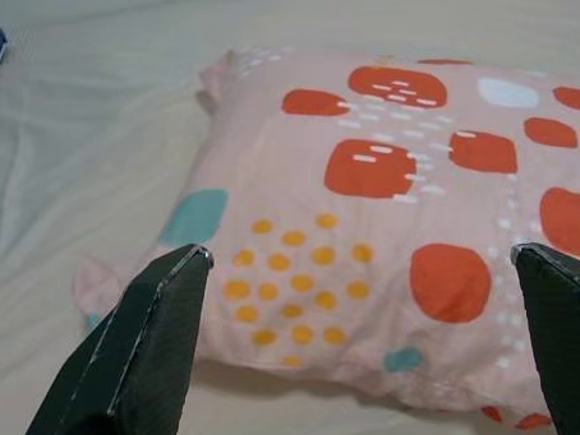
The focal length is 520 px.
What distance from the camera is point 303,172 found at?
1.334ft

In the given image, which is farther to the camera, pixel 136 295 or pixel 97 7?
pixel 97 7

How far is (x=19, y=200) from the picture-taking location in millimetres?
681

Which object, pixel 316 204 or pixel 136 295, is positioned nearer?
pixel 136 295

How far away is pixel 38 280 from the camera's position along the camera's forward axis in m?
0.587

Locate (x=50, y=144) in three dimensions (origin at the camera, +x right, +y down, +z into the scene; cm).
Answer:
(-33.3, -10.2, 75.1)

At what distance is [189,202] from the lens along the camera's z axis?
412mm

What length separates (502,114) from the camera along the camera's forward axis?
0.443 meters

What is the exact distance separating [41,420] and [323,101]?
0.411 meters

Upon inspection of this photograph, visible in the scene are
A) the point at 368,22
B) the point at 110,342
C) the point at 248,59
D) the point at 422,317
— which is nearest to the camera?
the point at 110,342

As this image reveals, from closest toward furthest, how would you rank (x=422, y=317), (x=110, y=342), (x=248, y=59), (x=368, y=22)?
(x=110, y=342) → (x=422, y=317) → (x=248, y=59) → (x=368, y=22)

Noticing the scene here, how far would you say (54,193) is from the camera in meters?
0.676

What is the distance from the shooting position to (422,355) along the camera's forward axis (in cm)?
36.0

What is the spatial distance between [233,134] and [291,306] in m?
0.164

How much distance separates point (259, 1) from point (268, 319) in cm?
74.1

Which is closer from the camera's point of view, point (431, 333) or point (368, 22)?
point (431, 333)

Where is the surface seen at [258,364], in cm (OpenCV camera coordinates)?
(-2.2, 10.4, 37.6)

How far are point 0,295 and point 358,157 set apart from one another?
42.5 centimetres

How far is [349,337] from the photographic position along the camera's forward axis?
0.365 meters

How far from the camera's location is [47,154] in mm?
735

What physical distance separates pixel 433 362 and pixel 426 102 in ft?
0.737

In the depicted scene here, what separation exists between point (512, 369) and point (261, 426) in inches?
8.01

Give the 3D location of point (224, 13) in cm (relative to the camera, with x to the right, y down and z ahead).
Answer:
(-11.6, -36.2, 92.7)
